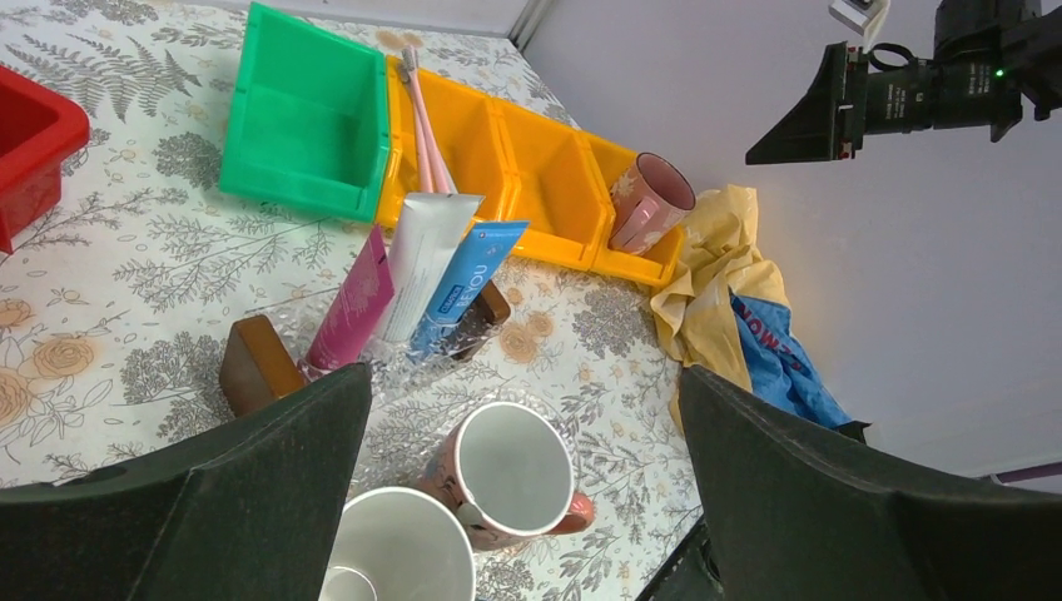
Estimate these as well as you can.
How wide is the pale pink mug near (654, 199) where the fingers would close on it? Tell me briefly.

7.8 cm or so.

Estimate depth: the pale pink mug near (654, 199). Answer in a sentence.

The camera is 57.2 cm from the pale pink mug near (654, 199).

